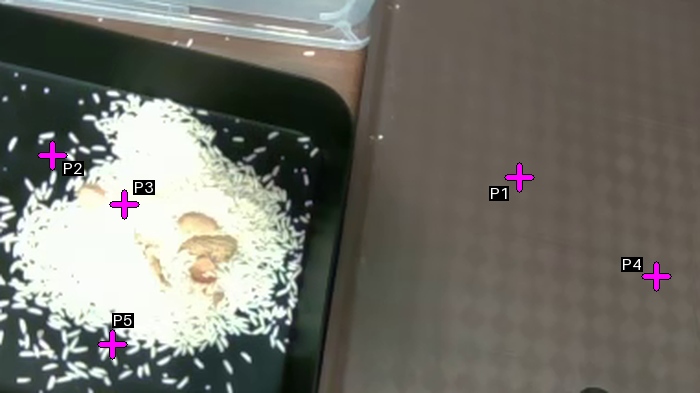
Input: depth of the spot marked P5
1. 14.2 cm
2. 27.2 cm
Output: 2
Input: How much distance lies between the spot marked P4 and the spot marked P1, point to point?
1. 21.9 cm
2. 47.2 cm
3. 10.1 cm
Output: 3
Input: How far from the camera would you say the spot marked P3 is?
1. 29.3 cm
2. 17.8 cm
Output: 1
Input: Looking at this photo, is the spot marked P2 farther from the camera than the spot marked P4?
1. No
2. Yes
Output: 1
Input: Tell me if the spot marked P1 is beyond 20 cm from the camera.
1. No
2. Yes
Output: 2
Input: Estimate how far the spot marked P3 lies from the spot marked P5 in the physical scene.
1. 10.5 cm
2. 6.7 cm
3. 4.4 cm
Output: 2
